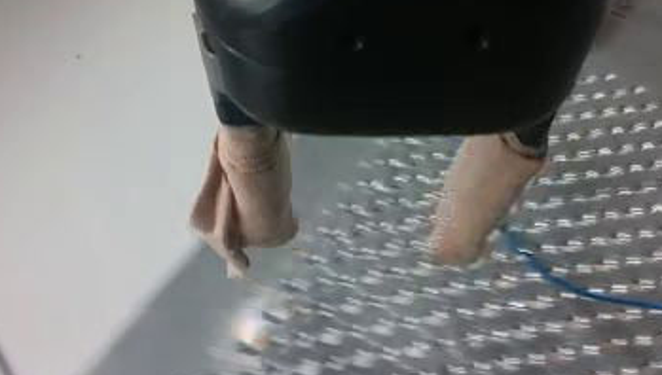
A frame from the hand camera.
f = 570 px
Am I right that the point at (588, 88) is closer to the camera than the point at (642, 330), or not? (yes/no)
No
What is the depth value of the point at (152, 160)? Tell me briefly.
Roughly 0.364 m from the viewpoint.
what is distance of the point at (340, 319) to the camera
Tell me briefly.
Roughly 0.305 m from the viewpoint.
Can you measure the point at (194, 258) to the point at (154, 247)? Tell me briefly.
About 0.026 m apart.
